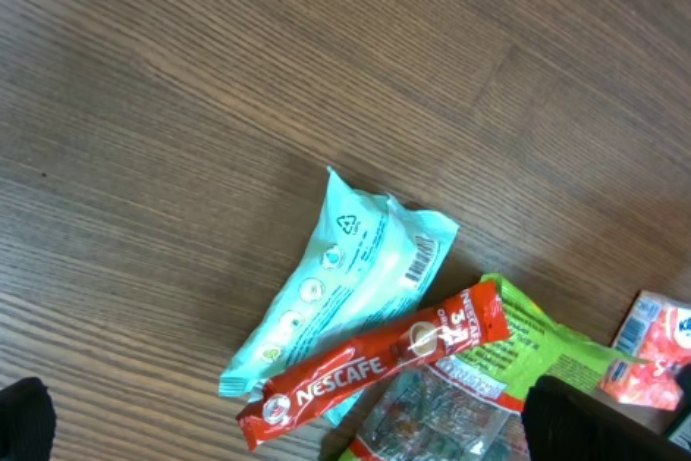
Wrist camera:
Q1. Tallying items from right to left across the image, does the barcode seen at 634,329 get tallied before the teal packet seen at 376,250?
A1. yes

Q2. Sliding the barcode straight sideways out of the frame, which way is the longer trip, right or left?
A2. left

